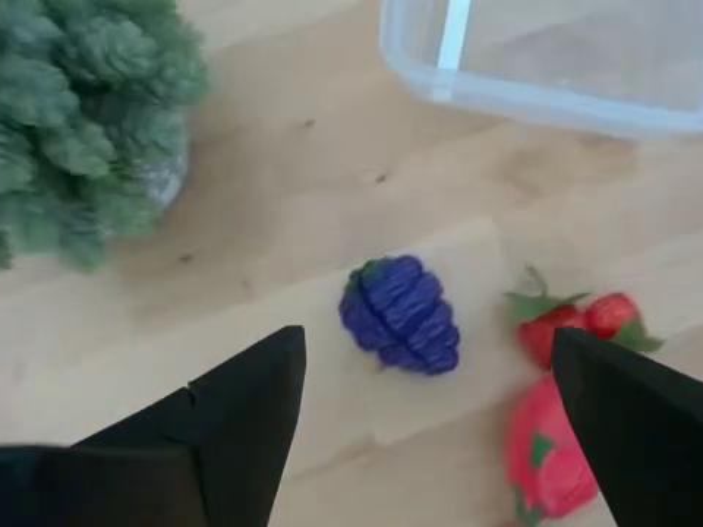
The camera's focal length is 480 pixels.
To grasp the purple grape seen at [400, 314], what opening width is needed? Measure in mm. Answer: 46 mm
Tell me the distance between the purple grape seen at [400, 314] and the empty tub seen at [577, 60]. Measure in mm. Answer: 185 mm
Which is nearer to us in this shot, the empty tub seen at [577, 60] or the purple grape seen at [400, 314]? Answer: The purple grape
